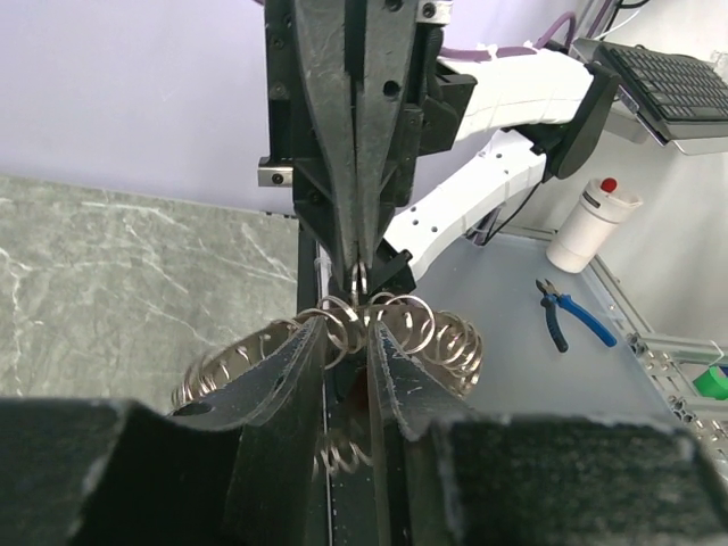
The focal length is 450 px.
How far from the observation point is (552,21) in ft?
2.071

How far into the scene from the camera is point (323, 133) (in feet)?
0.555

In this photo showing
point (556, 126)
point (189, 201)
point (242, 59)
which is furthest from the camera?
point (189, 201)

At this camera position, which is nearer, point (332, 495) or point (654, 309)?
point (332, 495)

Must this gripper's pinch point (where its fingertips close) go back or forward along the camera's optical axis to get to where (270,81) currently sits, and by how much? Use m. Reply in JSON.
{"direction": "forward", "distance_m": 0.043}

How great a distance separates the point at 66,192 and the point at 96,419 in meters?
0.734

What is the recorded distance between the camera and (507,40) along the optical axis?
644mm

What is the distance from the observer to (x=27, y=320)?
0.474m

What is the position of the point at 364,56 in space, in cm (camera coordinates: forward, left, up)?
(17.4, -0.1, 8.6)

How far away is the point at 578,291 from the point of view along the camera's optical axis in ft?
2.587

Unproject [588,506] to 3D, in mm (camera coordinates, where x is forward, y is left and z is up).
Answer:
(30, -15, -16)

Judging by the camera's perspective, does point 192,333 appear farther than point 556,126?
Yes

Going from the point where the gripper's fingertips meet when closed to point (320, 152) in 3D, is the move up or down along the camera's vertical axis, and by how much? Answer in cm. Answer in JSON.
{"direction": "up", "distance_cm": 7.4}

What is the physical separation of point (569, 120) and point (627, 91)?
11.7 centimetres

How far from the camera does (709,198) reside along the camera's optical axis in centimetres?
98.4

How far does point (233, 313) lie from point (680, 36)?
81.8cm

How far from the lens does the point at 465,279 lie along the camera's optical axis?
726 millimetres

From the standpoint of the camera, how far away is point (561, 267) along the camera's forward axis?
823 mm

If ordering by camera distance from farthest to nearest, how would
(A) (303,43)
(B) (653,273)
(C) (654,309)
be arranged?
(C) (654,309) > (B) (653,273) > (A) (303,43)

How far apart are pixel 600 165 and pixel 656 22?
0.265 metres

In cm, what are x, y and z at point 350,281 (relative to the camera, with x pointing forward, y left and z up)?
(16.2, 0.4, -0.2)

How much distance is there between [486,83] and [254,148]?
1.432ft

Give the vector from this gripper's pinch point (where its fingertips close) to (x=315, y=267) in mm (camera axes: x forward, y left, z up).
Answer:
(508, 63, 29)

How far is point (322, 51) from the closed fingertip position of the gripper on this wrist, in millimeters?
107

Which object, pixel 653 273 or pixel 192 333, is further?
pixel 653 273

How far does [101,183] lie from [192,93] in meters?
0.221

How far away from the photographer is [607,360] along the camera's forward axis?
0.671 meters
